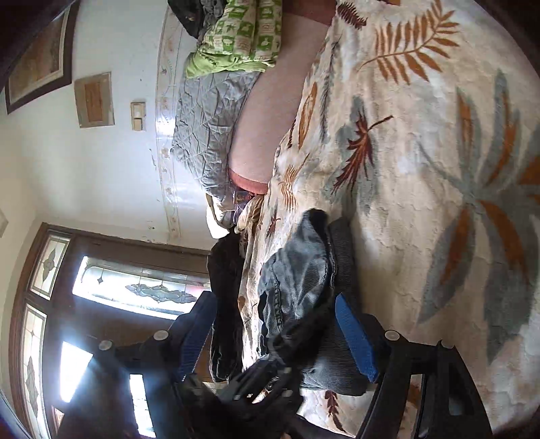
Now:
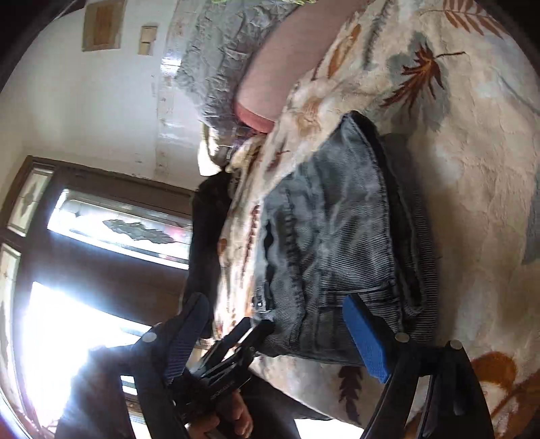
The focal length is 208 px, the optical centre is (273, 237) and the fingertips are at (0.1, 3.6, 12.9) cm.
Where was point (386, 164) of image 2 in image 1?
[330, 253]
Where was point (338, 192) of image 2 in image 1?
[302, 276]
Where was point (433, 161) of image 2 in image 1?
[364, 242]
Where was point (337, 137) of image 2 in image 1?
[300, 234]
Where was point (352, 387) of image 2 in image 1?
[334, 405]
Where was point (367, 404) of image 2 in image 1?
[344, 416]
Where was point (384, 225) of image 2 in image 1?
[329, 300]
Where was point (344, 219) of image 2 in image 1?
[306, 295]
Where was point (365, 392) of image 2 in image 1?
[341, 408]
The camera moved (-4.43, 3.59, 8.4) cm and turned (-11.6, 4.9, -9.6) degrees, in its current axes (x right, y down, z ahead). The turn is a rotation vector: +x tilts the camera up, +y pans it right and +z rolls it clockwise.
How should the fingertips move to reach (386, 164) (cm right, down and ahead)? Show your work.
Same point in image 1: (330, 253)
Lens distortion: too large to triangulate
Depth by eye ≈ 13.1 cm
Right of the camera ≈ 8.4 cm
Down from the camera ≈ -5.5 cm
From the fingertips = (right, down, depth) - fingertips = (8.4, -5.5, 13.1) - (0.1, 3.6, 12.9) = (8.3, -9.1, 0.2) cm
Between the fingers? no
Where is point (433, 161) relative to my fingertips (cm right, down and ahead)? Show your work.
Same point in image 1: (364, 242)
Lens distortion: too large to triangulate
Depth by eye ≈ 11.3 cm
Right of the camera ≈ 11.9 cm
Down from the camera ≈ -5.7 cm
From the fingertips = (right, down, depth) - fingertips = (11.9, -5.7, 11.3) - (0.1, 3.6, 12.9) = (11.8, -9.3, -1.6) cm
Between the fingers? no
